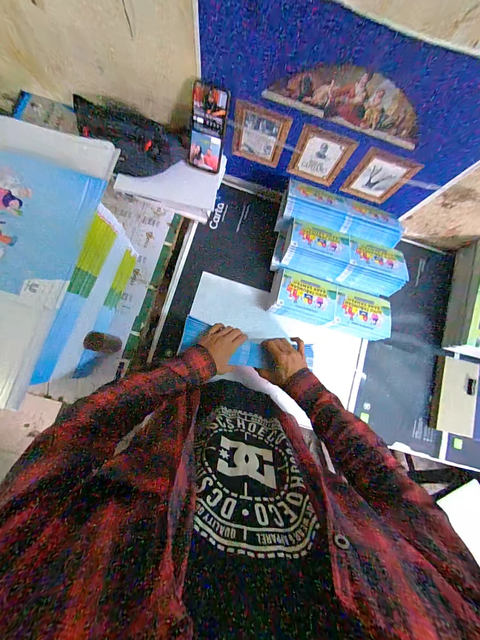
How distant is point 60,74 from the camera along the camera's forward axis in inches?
24.02

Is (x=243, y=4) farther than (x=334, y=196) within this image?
No

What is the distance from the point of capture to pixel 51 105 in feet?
2.248

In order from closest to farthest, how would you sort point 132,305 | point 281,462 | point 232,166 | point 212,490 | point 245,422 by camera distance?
point 212,490
point 281,462
point 245,422
point 132,305
point 232,166

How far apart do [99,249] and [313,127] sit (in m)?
0.503

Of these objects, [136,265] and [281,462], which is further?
[136,265]

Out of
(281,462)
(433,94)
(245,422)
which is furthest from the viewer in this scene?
(433,94)

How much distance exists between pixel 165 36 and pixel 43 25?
27.0 centimetres

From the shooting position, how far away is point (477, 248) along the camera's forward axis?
0.736m

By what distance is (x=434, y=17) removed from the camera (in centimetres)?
35.2

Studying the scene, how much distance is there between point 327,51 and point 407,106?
0.556 feet

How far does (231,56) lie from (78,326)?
57.0 centimetres

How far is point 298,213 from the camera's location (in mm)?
670

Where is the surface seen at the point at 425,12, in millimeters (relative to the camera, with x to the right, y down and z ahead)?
(249, -412, 351)

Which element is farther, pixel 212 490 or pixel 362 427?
pixel 362 427

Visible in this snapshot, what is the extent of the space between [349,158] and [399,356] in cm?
55.7

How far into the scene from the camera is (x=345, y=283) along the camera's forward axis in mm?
704

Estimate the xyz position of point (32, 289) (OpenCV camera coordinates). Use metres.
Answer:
(-0.316, -0.047, 0.398)

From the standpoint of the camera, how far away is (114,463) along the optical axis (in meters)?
0.289

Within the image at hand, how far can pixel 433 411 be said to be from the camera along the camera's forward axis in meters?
0.758

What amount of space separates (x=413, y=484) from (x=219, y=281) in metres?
0.592

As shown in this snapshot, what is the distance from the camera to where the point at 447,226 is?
0.724 metres

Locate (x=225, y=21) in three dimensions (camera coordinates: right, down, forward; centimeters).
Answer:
(-2.4, -49.1, 43.1)
